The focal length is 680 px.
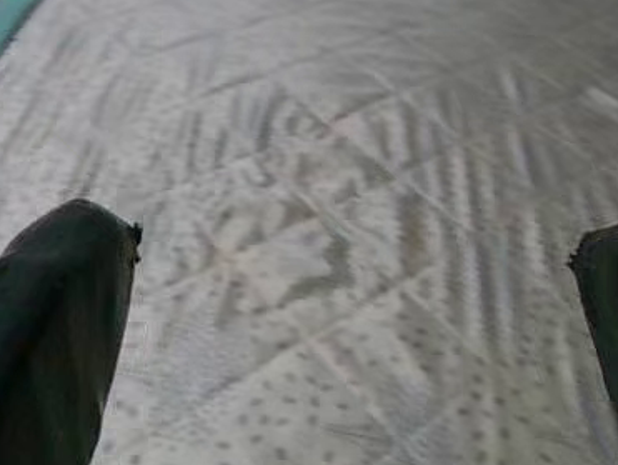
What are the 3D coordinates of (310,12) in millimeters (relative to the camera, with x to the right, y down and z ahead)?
(2, -273, 833)

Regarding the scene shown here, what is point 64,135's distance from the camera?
626 millimetres

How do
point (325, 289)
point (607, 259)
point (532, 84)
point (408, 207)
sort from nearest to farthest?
point (607, 259) → point (325, 289) → point (408, 207) → point (532, 84)

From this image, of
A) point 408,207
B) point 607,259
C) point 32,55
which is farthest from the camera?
point 32,55

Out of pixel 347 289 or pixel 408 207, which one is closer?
pixel 347 289

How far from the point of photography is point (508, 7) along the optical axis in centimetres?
91.4

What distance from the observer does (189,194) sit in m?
0.595

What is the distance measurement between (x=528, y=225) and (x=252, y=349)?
28.8cm

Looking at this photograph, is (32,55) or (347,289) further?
(32,55)

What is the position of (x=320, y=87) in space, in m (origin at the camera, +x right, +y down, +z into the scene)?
(0.012, -0.156, 0.729)

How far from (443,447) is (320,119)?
0.354m

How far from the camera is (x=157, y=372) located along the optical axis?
47.7 cm

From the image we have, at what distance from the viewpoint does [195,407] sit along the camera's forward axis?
1.520ft

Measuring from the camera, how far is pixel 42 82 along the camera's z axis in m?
0.675

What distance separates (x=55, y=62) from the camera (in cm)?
69.9

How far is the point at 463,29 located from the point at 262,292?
1.640ft

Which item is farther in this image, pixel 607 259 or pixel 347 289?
pixel 347 289

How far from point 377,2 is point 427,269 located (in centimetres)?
44.4

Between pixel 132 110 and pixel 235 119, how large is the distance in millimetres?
101

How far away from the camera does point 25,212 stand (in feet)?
1.832

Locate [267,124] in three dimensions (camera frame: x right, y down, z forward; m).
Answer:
(-0.042, -0.108, 0.675)

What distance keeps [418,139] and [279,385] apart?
0.320 metres

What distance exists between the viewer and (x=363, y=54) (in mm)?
784
